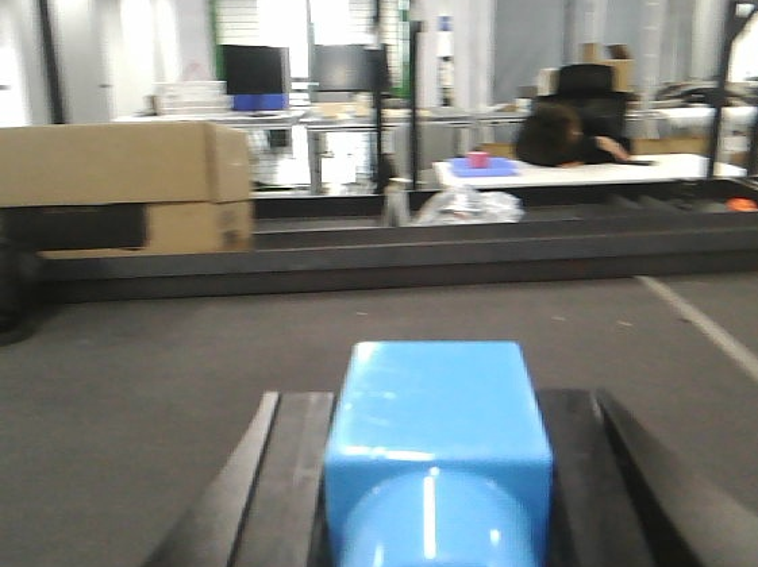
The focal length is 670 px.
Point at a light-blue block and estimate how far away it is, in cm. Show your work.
Position in the image: (439, 456)
Edges: (324, 473), (551, 473)
Size in the image = 551 − 324 = 227 px
Physical size ≈ 2.8 cm
Depth = focal length × physical size / size in the image = 670 × 2.8 / 227 = 8.3 cm
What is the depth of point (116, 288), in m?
1.093
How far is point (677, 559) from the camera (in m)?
0.074
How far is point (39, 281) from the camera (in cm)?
107.2
